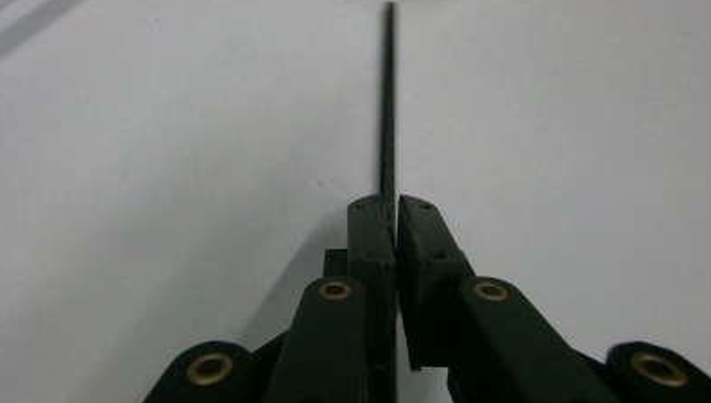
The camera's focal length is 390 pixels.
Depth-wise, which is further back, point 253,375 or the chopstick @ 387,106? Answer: the chopstick @ 387,106
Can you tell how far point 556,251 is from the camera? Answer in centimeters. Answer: 12.1 centimeters
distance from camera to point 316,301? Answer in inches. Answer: 2.6 inches
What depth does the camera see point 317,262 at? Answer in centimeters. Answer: 11.2 centimeters
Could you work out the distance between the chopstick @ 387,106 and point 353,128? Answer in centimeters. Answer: 1.5 centimeters
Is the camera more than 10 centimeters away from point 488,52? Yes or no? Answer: yes
